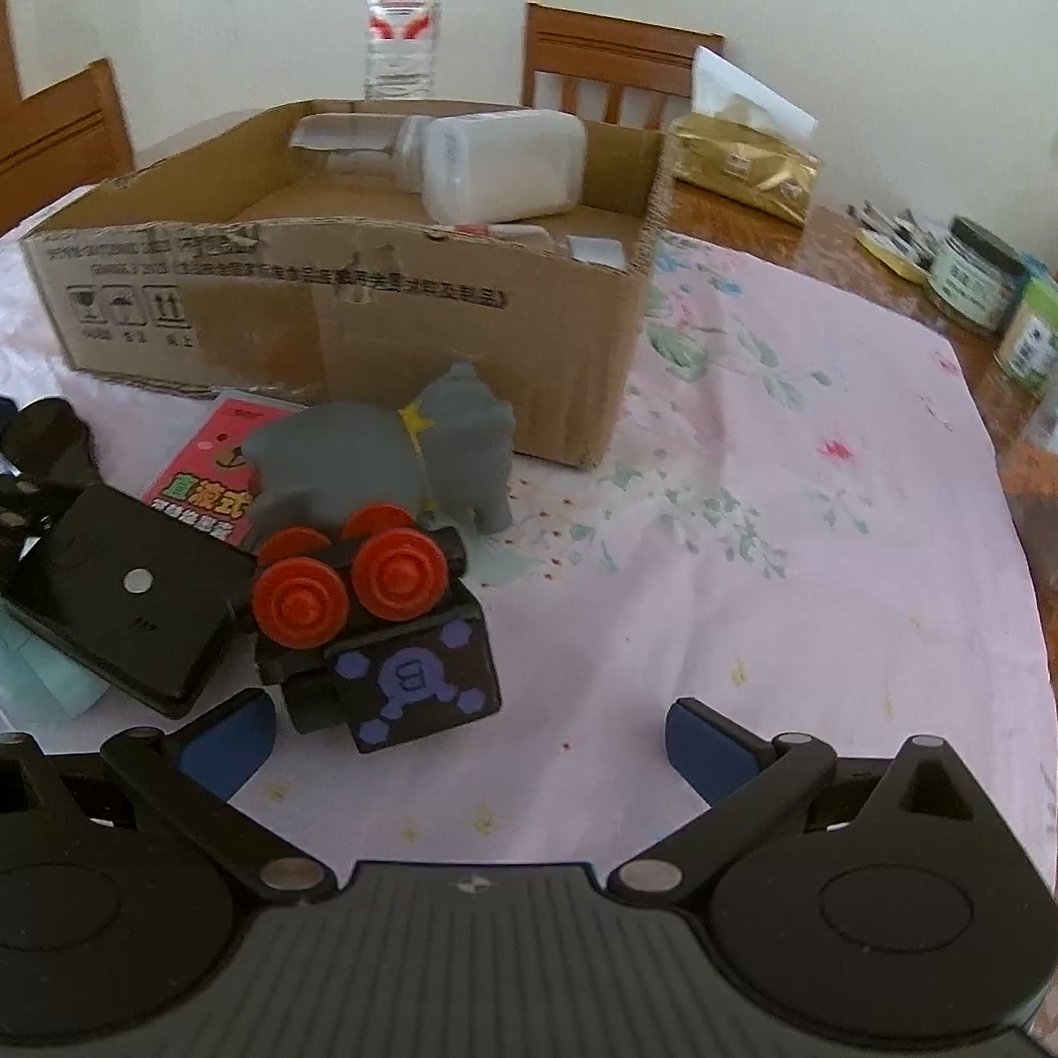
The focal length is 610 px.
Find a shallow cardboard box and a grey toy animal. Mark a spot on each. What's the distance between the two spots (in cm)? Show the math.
Shallow cardboard box: pixel (233, 262), depth ≈ 16.7 cm
Grey toy animal: pixel (328, 461), depth ≈ 15.1 cm
Gap in the image plane ≈ 8.0 cm
Depth gap = 16.7 − 15.1 = 1.6 cm
Total distance = √(gap in the image plane² + depth gap²) = √(8.0² + 1.6²) = 8.2 cm
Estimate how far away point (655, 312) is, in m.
0.27
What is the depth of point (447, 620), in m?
0.12
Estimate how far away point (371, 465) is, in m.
0.15
